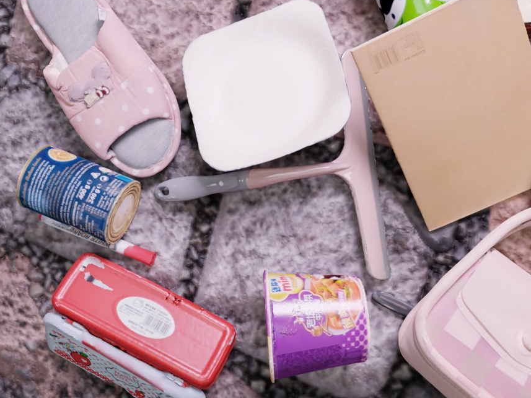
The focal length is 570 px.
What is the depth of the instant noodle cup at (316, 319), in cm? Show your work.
Opposite edges: (272, 273), (272, 381)
Actual span ~ 10.9 cm
Apparent span = 381 - 273 = 108 px
Distance = focal length * actual span / apparent span = 570 * 10.9 / 108 = 57.5 cm
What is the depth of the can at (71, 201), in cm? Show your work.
Opposite edges: (22, 169), (133, 217)
Actual span ~ 13.3 cm
Apparent span = sqrt((133 - 22)**2 + (217 - 169)**2) = 121 px
Distance = focal length * actual span / apparent span = 570 * 13.3 / 121 = 62.7 cm
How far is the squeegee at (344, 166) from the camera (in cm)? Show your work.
Opposite edges: (155, 190), (378, 190)
Actual span ~ 23.8 cm
Apparent span = 378 - 155 = 223 px
Distance = focal length * actual span / apparent span = 570 * 23.8 / 223 = 60.8 cm
